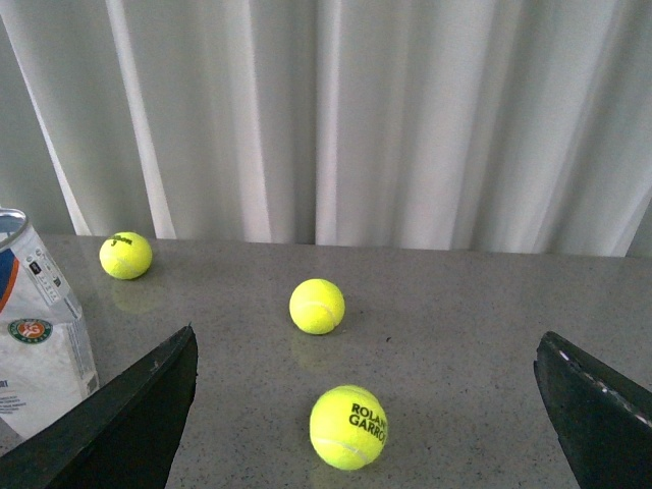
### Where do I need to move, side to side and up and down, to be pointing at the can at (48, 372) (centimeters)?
To face the can at (48, 372) head-on, the hand should translate 23.2 cm to the left and 17.7 cm down.

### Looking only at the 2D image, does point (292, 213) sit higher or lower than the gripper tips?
Point (292, 213) is higher in the 2D image.

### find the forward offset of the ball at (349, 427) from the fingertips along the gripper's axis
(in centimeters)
In the pointing direction, the distance still to close between the jaws and the ball at (349, 427) is 13.9 cm.

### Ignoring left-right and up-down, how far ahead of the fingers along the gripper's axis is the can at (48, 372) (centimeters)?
Along where the gripper points, the separation between its tips and the can at (48, 372) is 15.3 cm.

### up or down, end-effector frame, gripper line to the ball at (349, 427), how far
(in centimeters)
In gripper coordinates, the vertical delta from the gripper's pointing axis to the ball at (349, 427) is 22.4 cm down.

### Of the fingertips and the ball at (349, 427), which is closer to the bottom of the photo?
The ball at (349, 427) is closer to the bottom edge than the fingertips.

